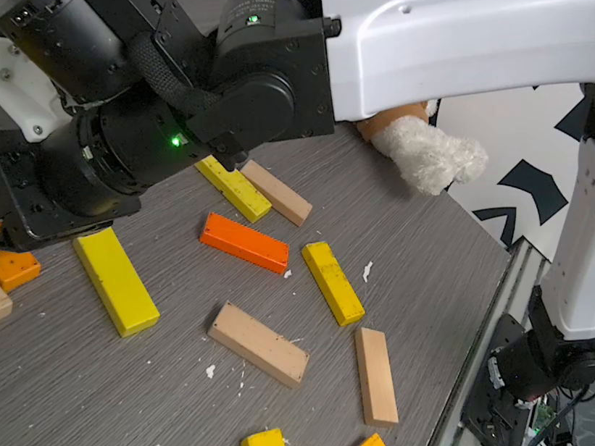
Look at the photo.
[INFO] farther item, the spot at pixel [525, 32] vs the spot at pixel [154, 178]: The spot at pixel [154, 178]
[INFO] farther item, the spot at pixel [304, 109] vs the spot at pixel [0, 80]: The spot at pixel [0, 80]
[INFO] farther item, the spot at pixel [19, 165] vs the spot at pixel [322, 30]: The spot at pixel [19, 165]
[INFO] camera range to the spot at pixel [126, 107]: 0.28m
